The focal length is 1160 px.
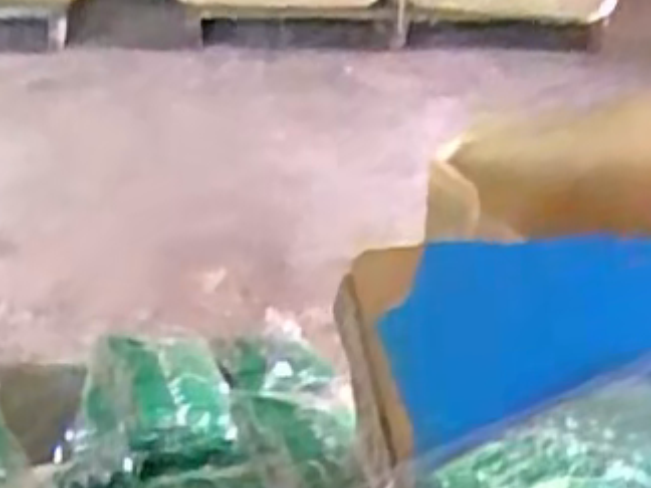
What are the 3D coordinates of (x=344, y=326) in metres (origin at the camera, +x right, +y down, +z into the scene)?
(0.012, 0.051, 0.712)

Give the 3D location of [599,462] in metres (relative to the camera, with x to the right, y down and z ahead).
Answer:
(0.136, 0.109, 0.570)

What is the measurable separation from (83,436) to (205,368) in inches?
7.27

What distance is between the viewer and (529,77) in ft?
7.568

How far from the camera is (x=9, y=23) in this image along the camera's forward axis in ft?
8.886

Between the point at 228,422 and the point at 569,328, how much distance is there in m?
0.676

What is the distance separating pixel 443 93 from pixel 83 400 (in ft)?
3.331

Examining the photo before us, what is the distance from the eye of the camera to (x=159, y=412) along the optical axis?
1.523m

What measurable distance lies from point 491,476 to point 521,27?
199.3 cm

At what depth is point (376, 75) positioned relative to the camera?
237.4 cm

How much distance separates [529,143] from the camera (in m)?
1.026

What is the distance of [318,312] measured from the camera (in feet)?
6.463

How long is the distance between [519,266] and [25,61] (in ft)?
5.834

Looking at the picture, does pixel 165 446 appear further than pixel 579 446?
Yes

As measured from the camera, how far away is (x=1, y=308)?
5.896 ft

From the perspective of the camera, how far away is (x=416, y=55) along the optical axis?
7.637 ft

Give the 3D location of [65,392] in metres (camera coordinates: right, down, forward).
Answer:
(-0.379, 0.217, 1.701)

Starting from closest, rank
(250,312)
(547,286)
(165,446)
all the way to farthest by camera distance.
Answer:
(547,286) < (165,446) < (250,312)

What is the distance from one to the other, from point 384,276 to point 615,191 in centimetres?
53.1

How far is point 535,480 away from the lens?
564 millimetres

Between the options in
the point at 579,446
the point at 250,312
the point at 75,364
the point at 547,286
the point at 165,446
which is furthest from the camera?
the point at 250,312

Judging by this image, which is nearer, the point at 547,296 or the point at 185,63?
the point at 547,296
